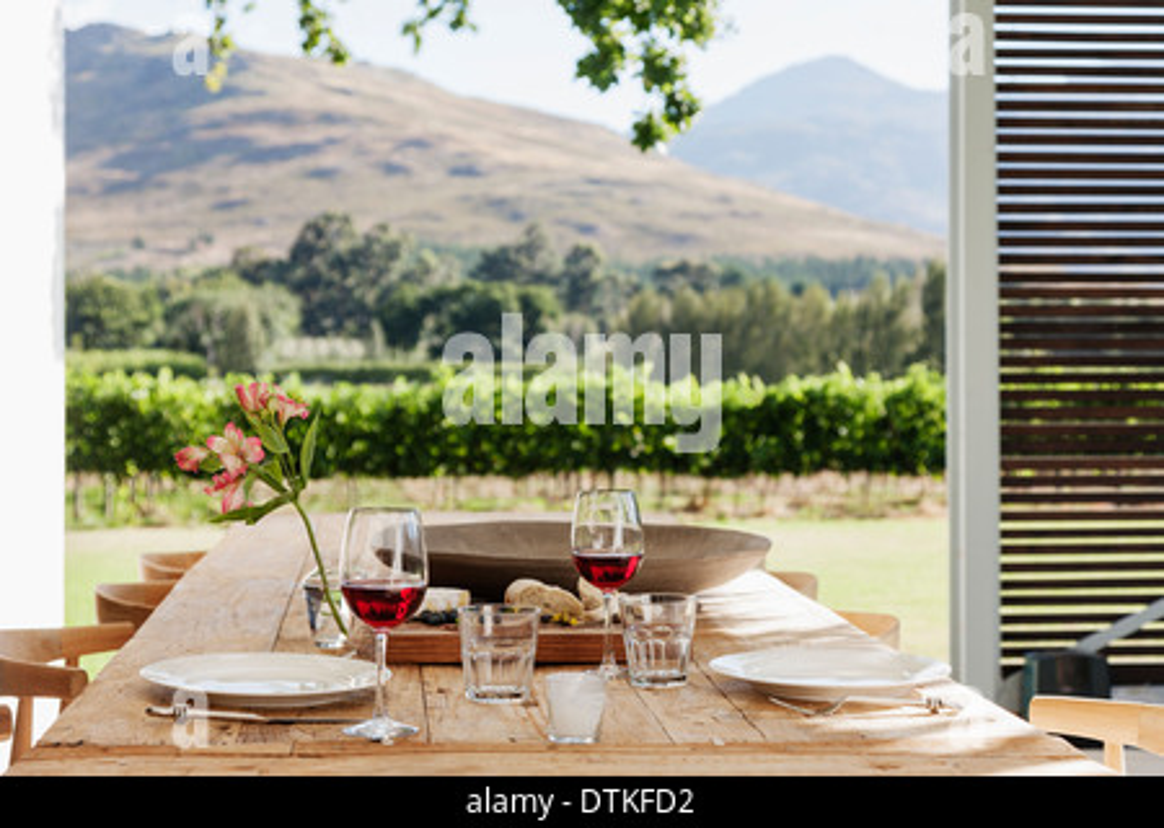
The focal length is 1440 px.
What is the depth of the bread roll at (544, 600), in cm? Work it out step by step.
Opposite edges: (506, 588), (585, 610)
Actual span ≈ 10.7 cm
Span in pixels = √((585 - 506)² + (610 - 588)²) = 82 px
Depth = focal length × actual span / span in pixels = 1440 × 10.7 / 82 = 187.9 cm
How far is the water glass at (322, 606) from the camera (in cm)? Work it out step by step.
Opposite edges: (316, 570), (333, 652)
Actual span ≈ 11.2 cm
Span in pixels = √((333 - 316)² + (652 - 570)²) = 84 px
Depth = focal length × actual span / span in pixels = 1440 × 11.2 / 84 = 192.0 cm
